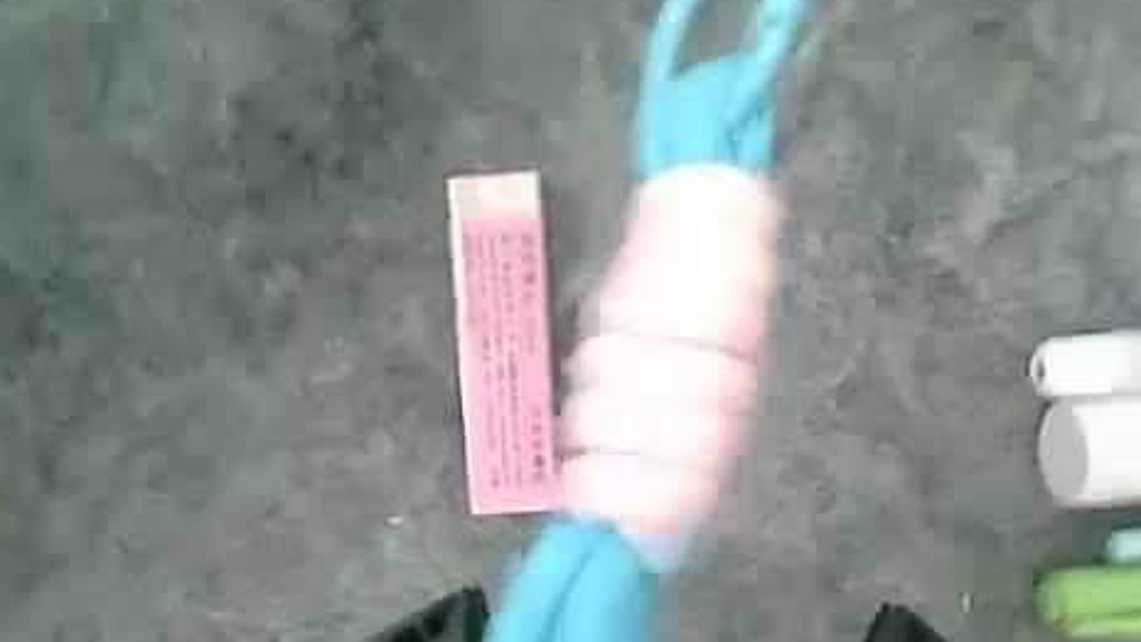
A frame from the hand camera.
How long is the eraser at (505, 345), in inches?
2.3 inches.

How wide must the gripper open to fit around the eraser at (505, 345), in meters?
0.016 meters.

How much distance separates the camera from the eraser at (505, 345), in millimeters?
192 millimeters.

